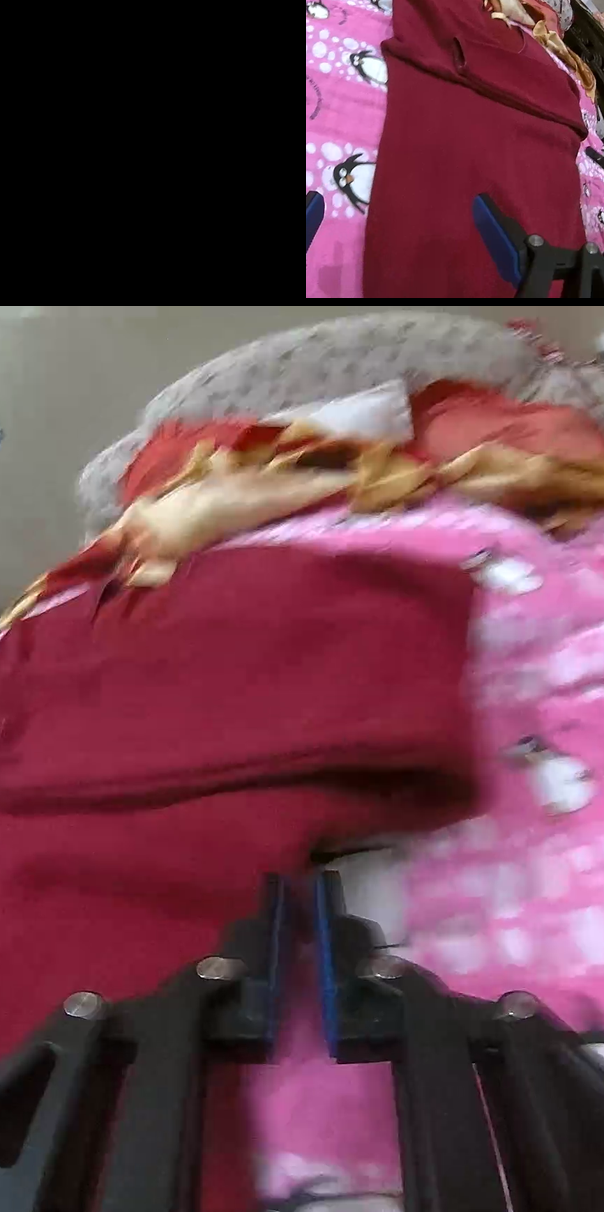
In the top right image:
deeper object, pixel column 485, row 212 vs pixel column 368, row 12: pixel column 368, row 12
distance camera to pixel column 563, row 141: 362 millimetres
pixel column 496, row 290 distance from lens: 187 millimetres
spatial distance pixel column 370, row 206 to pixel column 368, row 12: 261 millimetres
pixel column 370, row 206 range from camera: 161 millimetres
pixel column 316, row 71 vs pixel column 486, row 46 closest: pixel column 316, row 71
